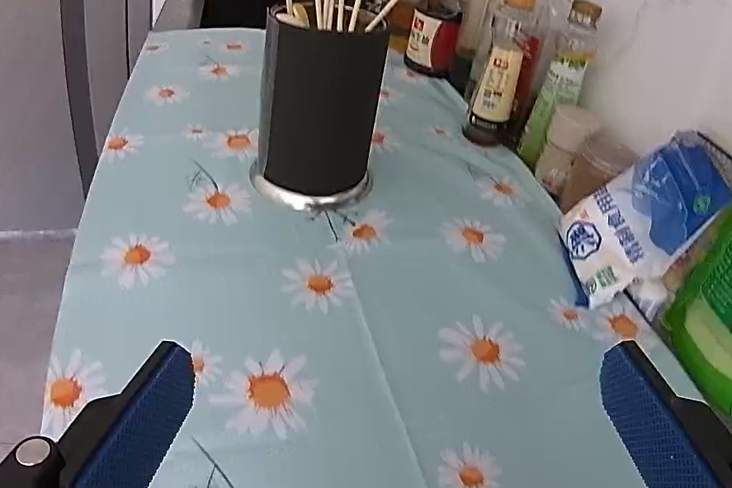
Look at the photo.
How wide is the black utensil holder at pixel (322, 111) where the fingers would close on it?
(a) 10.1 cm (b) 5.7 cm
a
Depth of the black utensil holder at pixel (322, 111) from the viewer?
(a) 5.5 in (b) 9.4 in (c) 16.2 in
c
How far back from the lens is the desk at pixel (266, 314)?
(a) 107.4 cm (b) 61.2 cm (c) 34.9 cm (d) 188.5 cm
c
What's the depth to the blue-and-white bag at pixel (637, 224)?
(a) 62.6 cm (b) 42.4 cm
b
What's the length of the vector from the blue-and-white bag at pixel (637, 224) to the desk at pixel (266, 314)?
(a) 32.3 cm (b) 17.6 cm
a
